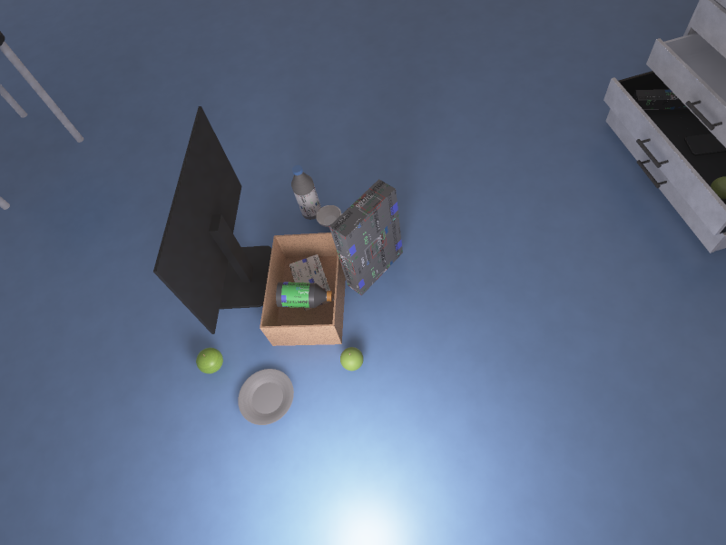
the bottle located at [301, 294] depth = 133 centimetres
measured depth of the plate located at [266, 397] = 132 centimetres
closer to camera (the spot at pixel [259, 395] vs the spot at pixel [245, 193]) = the spot at pixel [259, 395]
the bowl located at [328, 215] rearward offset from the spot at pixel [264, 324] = 29 centimetres
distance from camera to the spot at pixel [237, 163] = 181 centimetres
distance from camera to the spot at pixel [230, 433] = 128 centimetres
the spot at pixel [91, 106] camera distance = 210 centimetres
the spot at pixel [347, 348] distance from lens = 131 centimetres
